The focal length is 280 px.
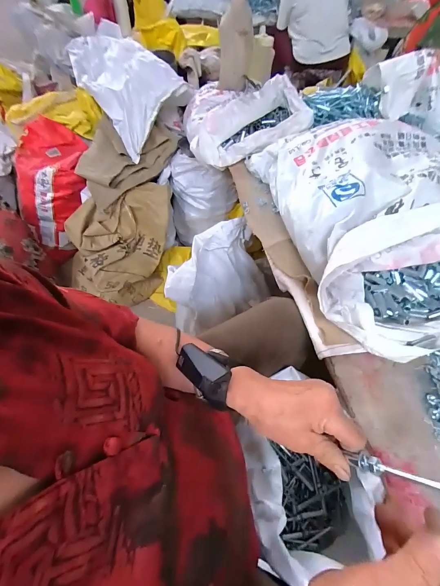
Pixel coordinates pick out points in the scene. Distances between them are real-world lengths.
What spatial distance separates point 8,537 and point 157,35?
1492 mm

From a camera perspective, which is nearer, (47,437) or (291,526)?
(47,437)

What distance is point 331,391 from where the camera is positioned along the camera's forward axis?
0.913 feet

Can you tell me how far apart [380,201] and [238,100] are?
1.746ft

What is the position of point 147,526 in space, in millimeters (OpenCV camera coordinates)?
(-53, 172, 205)

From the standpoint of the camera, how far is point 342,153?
586mm

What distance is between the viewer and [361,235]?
0.463 m

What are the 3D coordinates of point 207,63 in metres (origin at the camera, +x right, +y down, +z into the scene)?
(-0.054, -0.957, 1.159)

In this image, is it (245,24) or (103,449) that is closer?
(103,449)

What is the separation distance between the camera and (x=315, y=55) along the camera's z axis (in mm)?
1883

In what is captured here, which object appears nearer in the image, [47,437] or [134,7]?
[47,437]

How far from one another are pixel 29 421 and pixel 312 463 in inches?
27.97

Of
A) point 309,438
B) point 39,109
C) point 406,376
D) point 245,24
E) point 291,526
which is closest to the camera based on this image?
point 309,438

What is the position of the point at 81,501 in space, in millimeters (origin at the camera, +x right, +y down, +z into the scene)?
(-90, 136, 181)

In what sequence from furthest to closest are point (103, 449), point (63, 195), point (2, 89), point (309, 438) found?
point (2, 89) > point (63, 195) > point (309, 438) > point (103, 449)

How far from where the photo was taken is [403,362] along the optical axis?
444 millimetres

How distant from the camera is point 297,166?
63.0cm

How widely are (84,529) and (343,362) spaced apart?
389 mm

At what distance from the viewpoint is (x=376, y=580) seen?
20.4cm

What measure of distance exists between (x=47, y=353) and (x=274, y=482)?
0.411 m

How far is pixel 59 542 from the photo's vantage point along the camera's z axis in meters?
0.165

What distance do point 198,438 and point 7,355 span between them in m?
0.237

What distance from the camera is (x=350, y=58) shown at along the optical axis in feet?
6.422
